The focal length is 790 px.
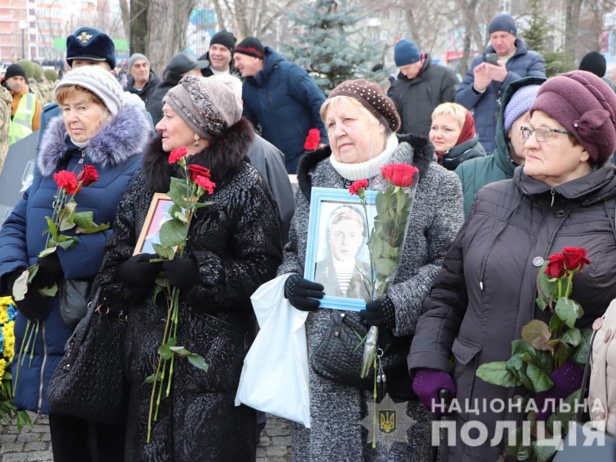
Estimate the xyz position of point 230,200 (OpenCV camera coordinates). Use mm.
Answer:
(-348, -138, 3522)

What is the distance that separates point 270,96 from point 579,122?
4.77m

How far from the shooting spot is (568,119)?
2806 mm

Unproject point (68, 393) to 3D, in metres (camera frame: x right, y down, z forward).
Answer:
(-1.06, 0.72, 3.48)

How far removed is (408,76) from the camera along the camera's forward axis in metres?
9.73

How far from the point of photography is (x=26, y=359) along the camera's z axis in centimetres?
386

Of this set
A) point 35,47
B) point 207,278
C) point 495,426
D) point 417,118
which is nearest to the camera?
point 495,426

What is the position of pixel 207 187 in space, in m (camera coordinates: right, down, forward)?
(-0.41, -0.18, 3.25)

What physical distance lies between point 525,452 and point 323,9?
8.52m

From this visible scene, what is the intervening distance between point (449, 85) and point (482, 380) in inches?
287

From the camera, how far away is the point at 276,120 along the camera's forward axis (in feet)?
24.0

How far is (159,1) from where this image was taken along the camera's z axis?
11.6m

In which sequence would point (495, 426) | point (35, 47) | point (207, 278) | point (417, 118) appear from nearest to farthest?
point (495, 426), point (207, 278), point (417, 118), point (35, 47)

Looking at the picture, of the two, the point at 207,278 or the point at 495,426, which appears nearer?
the point at 495,426

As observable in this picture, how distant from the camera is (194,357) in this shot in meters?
3.39

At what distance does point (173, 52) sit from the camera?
11977 millimetres

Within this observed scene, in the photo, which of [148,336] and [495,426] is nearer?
[495,426]

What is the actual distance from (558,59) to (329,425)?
61.2ft

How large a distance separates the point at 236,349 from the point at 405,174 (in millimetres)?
1161

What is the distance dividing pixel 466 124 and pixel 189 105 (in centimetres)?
219

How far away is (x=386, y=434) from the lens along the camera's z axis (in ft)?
10.9

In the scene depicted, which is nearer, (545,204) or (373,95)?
(545,204)

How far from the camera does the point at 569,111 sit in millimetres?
2814
